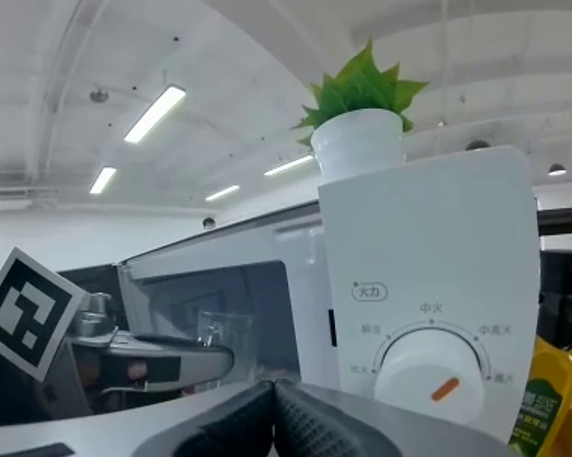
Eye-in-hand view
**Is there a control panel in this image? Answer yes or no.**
yes

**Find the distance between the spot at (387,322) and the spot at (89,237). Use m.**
My estimate is 6.59 m.

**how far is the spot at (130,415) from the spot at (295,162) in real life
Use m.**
approx 5.54 m

